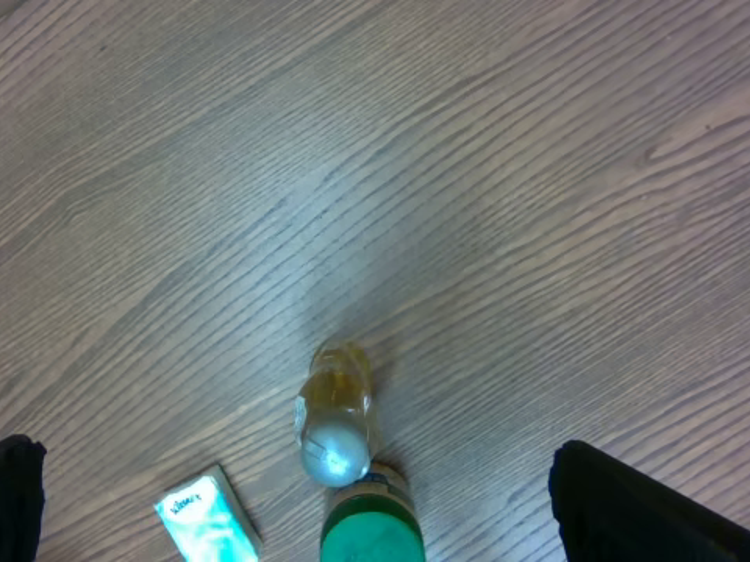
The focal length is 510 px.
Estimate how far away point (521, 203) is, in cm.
37.8
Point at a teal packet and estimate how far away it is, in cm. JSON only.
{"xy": [200, 512], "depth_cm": 37.7}
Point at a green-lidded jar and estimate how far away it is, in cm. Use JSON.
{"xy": [371, 533], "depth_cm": 30.8}
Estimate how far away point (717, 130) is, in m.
0.37
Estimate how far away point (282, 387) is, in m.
0.40
